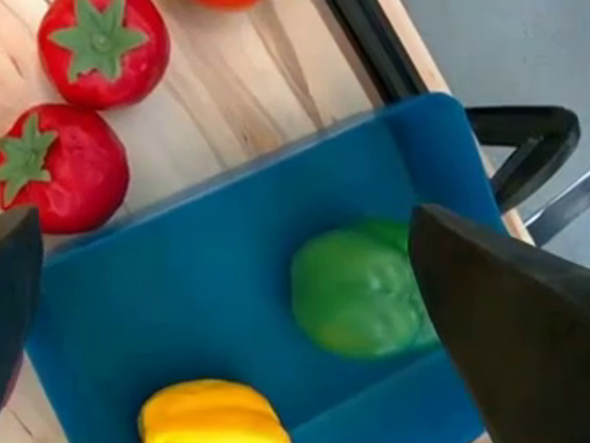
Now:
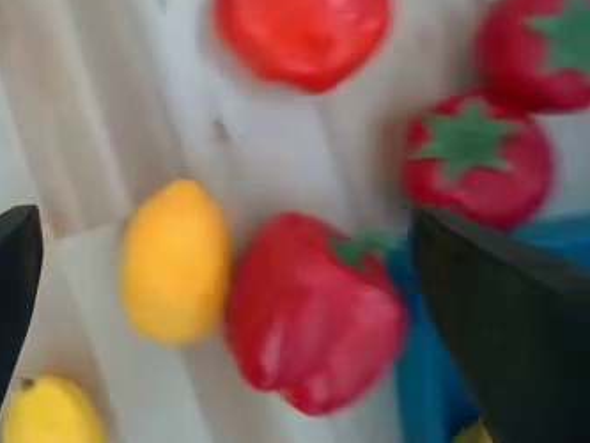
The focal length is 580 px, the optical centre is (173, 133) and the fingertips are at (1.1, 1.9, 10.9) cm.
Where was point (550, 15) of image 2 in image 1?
[67, 26]
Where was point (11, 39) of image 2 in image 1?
out of view
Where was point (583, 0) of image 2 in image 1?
[89, 7]
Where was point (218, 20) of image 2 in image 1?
out of view
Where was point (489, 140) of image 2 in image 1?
[40, 153]
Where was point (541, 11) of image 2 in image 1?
[61, 24]
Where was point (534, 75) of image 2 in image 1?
[69, 83]
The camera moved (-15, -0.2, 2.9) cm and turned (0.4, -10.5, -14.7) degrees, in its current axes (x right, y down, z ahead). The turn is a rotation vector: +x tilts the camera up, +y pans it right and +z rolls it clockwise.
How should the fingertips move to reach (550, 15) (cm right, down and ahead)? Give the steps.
In image 1: (67, 26)
Lens distortion: small
Corrected for the turn = (67, 26) rotated by (-0.4, 10.5, 14.7) degrees = (203, 22)
Disparity in x = 203 - 550 = -347 px
Pixels from centre = 203 - 173 = 30 px
Depth = (focal length * move right - pixels from centre * move ahead) / disparity = (580 * (-15) - 30 * 2.9) / (-347) = (-8700 - 87) / (-347) = -8787 / (-347) = 25.3 cm
Right of the camera ~ 16.6 cm
Down from the camera ~ -5.2 cm
Offset = (right, down, depth) - fingertips = (16.6, -5.2, 25.3) - (1.1, 1.9, 10.9) = (15.5, -7.1, 14.4) cm
Between the fingers? no
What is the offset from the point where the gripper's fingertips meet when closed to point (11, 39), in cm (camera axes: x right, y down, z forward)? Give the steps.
In image 1: out of view, so can't triangulate
Depth by eye ~ 30.3 cm
Right of the camera = (x - centre x) * depth / focal length = (11 - 173) * 30.3 / 580 = -8.5 cm
Down from the camera = (y - centre y) * depth / focal length = (39 - 133) * 30.3 / 580 = -4.9 cm
Offset = (right, down, depth) - fingertips = (-8.5, -4.9, 30.3) - (1.1, 1.9, 10.9) = (-9.6, -6.8, 19.4) cm
Between the fingers? no
